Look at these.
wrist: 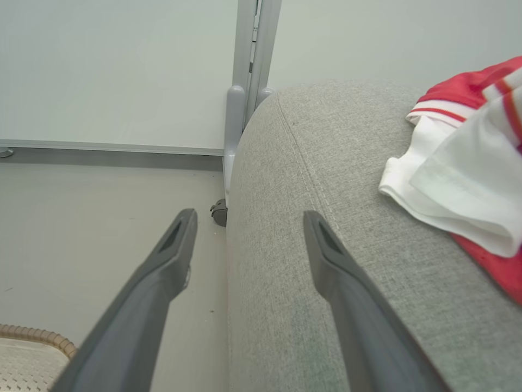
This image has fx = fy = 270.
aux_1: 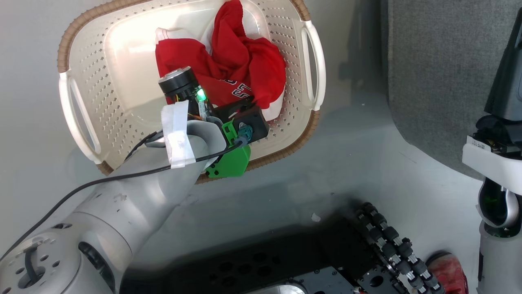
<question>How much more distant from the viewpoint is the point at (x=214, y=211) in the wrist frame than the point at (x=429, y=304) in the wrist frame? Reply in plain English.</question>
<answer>The difference in camera distance, the point at (x=214, y=211) in the wrist frame minus the point at (x=429, y=304) in the wrist frame, is 0.443 metres.</answer>
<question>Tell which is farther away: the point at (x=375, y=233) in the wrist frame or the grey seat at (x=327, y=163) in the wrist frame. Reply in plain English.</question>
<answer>When the point at (x=375, y=233) in the wrist frame and the grey seat at (x=327, y=163) in the wrist frame are compared by camera distance, the farther is the grey seat at (x=327, y=163) in the wrist frame.</answer>
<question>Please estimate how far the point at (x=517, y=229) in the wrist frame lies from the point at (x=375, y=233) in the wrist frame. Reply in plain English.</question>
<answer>Going straight from the point at (x=517, y=229) in the wrist frame to the point at (x=375, y=233) in the wrist frame covers 0.055 metres.</answer>
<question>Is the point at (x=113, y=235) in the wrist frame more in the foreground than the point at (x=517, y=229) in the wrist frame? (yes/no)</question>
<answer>No.</answer>
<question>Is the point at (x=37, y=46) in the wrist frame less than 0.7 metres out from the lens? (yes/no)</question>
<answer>Yes.</answer>
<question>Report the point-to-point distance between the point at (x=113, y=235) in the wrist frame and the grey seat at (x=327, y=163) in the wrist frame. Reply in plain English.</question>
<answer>The point at (x=113, y=235) in the wrist frame and the grey seat at (x=327, y=163) in the wrist frame sit about 0.473 metres from each other.</answer>
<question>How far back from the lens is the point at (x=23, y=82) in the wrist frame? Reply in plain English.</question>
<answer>The camera is separated from the point at (x=23, y=82) in the wrist frame by 0.494 metres.</answer>
